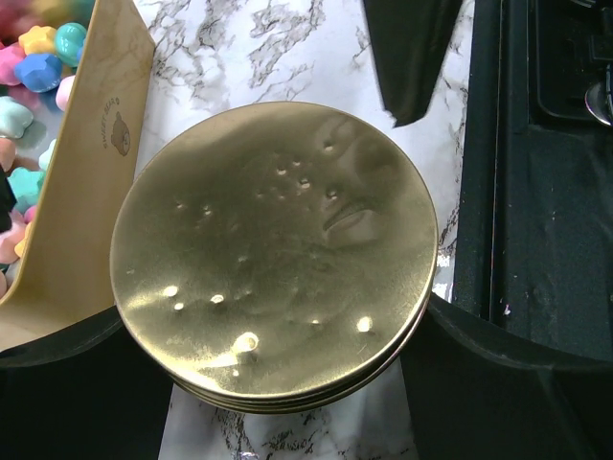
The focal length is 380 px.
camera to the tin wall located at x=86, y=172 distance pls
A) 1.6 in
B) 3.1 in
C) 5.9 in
C

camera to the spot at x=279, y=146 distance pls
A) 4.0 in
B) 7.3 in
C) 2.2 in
A

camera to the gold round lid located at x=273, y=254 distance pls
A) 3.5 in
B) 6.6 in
A

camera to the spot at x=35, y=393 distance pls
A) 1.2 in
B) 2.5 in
B

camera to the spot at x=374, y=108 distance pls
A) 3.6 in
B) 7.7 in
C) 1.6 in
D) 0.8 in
B

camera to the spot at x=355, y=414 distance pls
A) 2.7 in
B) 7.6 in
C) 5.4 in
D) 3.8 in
C

